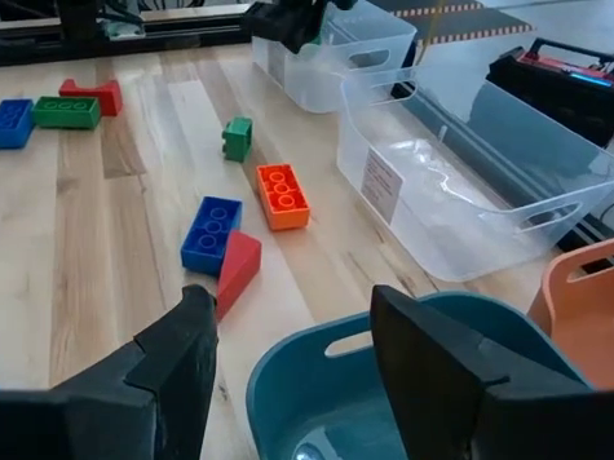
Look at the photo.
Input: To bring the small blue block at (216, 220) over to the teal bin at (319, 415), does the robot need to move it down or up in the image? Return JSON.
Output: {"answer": "down"}
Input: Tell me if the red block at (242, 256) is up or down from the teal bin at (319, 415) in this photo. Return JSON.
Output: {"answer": "up"}
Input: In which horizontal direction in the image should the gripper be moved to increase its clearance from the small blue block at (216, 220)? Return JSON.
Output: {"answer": "right"}
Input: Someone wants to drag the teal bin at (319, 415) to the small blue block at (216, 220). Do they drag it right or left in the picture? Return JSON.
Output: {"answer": "left"}
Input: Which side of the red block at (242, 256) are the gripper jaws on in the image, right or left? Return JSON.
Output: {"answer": "right"}
